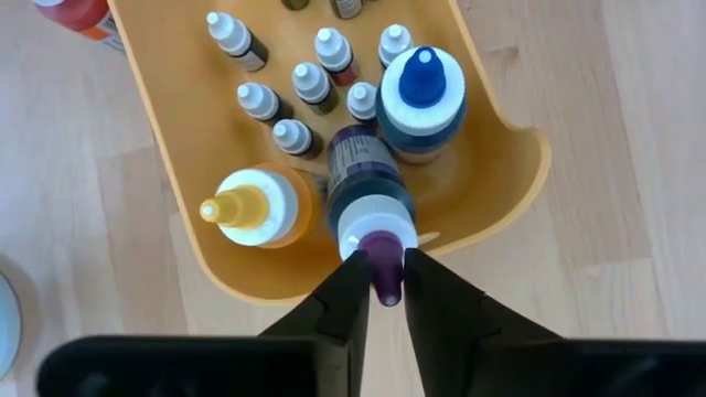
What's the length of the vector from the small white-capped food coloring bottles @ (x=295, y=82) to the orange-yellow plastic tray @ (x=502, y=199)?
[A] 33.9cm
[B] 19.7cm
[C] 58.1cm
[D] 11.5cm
[D] 11.5cm
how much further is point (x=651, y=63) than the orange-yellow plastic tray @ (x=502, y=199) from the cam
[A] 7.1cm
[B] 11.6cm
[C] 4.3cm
[C] 4.3cm
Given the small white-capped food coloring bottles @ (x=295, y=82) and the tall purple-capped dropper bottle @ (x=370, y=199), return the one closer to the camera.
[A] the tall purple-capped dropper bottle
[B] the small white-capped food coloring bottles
[A] the tall purple-capped dropper bottle
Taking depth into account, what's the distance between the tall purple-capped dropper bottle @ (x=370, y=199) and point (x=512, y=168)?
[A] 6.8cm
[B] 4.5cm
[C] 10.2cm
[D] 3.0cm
[A] 6.8cm
